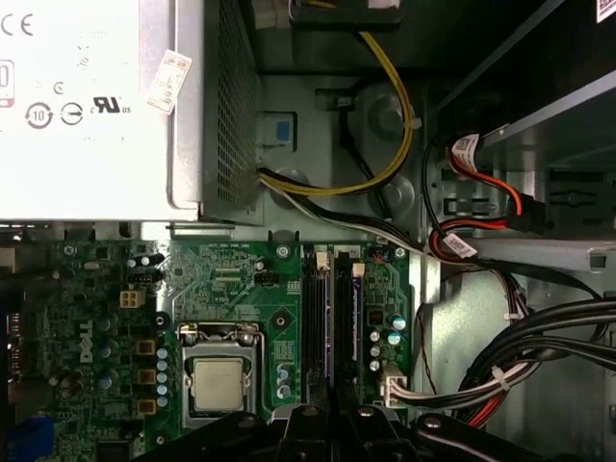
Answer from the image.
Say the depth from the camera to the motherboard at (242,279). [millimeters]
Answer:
~238 mm
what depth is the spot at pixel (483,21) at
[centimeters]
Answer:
~16.5 cm
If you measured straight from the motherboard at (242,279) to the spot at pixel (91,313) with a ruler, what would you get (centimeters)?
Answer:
~9.6 cm
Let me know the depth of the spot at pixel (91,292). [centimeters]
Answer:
~23.6 cm
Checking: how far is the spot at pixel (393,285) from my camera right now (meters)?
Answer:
~0.239 m
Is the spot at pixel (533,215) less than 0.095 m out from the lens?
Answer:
No
